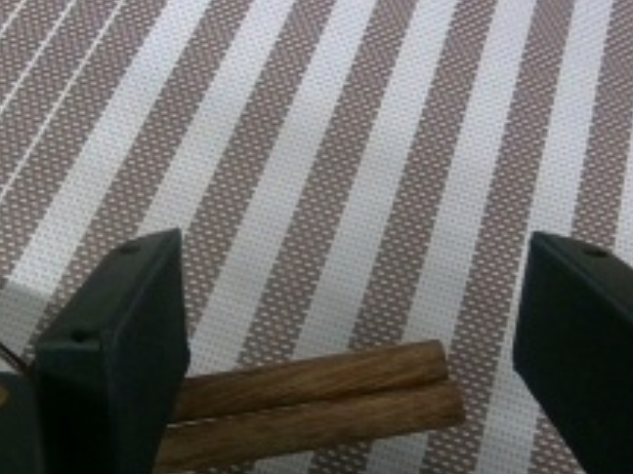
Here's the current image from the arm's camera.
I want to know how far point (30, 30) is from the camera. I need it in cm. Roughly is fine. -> 17 centimetres
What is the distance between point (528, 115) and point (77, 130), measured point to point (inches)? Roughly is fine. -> 5 inches
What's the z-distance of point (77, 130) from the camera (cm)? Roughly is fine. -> 16 centimetres
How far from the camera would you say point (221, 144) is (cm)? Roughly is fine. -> 16 centimetres
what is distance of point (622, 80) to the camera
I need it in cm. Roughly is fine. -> 19 centimetres
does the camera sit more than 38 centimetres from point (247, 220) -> no
